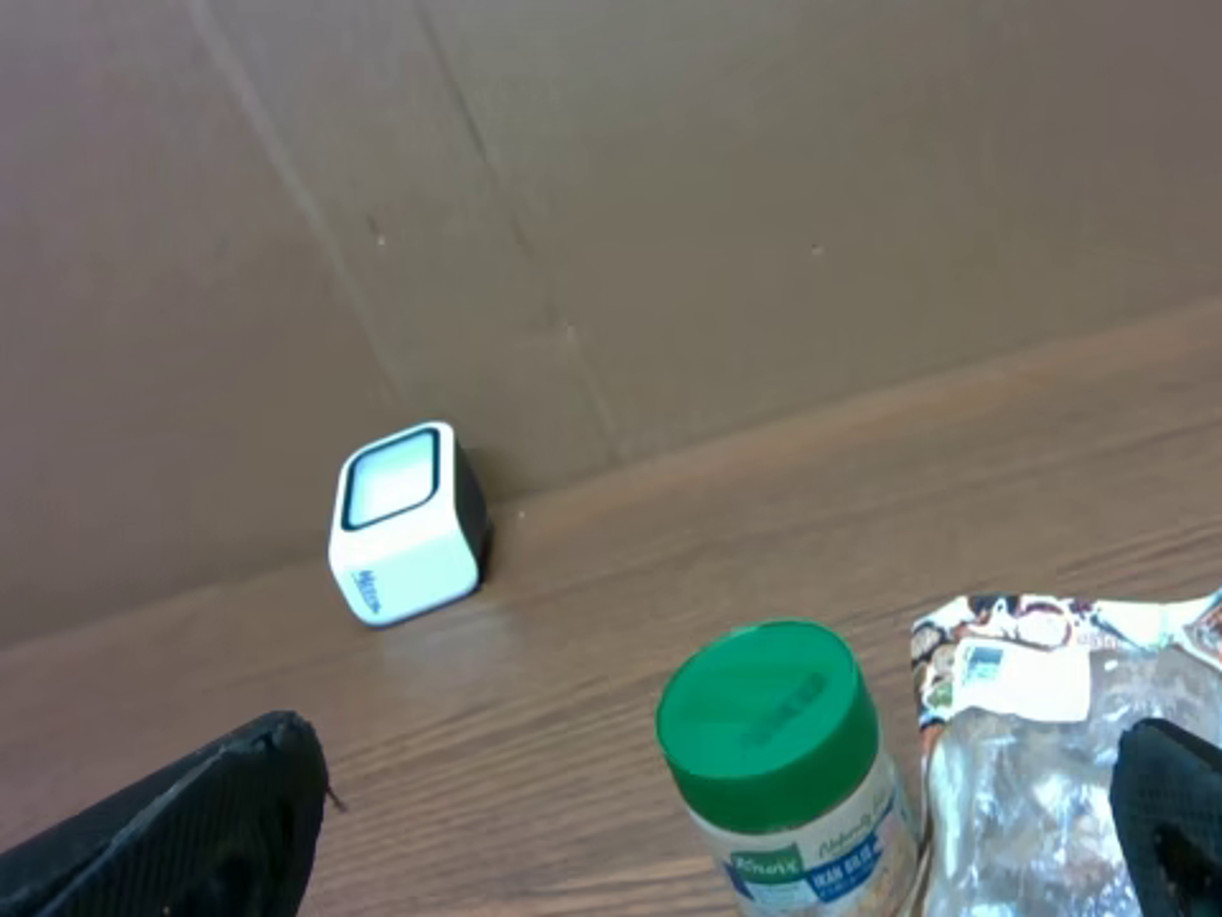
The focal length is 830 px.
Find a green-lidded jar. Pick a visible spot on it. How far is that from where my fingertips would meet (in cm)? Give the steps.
Where the fingertips would meet: pixel (721, 758), depth ≈ 9.5 cm
Green-lidded jar: pixel (767, 714), depth ≈ 24.1 cm
Forward = object depth − fingertip depth = 24.1 − 9.5 = 14.6 cm
Right of the fingertips ≈ 1.3 cm
Down from the fingertips ≈ 4.1 cm
Straight-line distance = √(forward² + right² + down²) = √(14.6² + 1.3² + 4.1²) = 15.2 cm
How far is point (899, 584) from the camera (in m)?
0.408
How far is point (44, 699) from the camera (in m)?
0.641
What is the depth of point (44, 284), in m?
0.625
